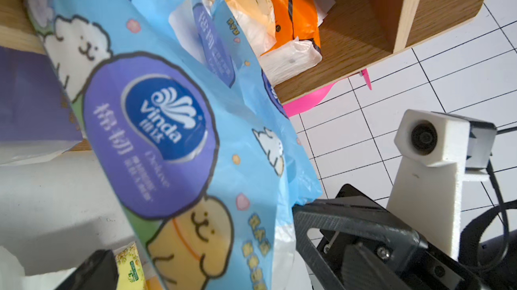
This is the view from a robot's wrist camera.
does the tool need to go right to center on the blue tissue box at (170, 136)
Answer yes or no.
No
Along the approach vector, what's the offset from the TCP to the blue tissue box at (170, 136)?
0.8 cm
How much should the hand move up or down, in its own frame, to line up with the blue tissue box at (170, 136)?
4.3 cm up
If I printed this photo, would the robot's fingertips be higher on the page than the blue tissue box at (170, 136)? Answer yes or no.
No
